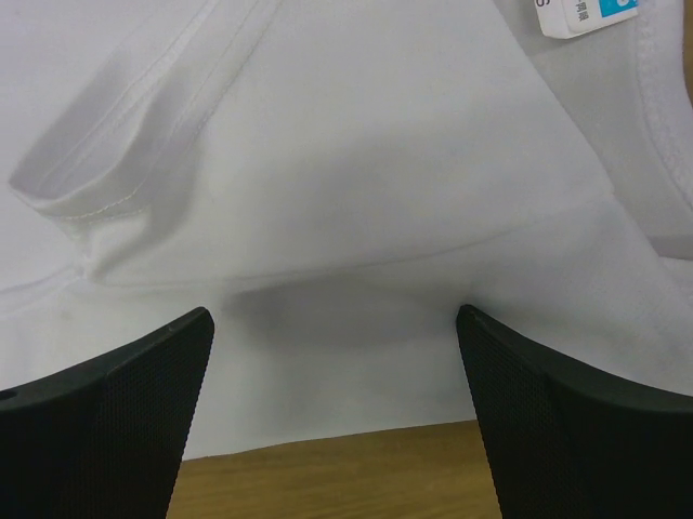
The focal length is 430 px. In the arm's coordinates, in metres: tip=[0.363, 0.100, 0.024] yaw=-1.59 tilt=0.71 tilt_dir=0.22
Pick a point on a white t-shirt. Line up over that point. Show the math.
White t-shirt: pixel (330, 173)
Going straight down, the gripper lands at: (338, 310)
Gap right in the picture ≈ -0.001 m
Gap up in the picture ≈ 0.049 m
Picture right, in the arm's axes = (cos(yaw), sin(yaw)) = (cos(-1.59), sin(-1.59)) = (-0.019, -1.000)
Picture up, in the arm's axes = (-sin(yaw), cos(yaw)) = (1.000, -0.019)
Move = gap right × picture right + gap up × picture up = -0.001 × (-0.019, -1.000) + 0.049 × (1.000, -0.019) = (0.049, 0.000) m
Goal = tip + move = (0.363, 0.100) + (0.049, 0.000) = (0.412, 0.100) m
Distance to move = √(0.049² + 0.000²) = 0.049 m
Lined up before the move (within 0.02 m)? 0.049 ≥ 0.02, so no
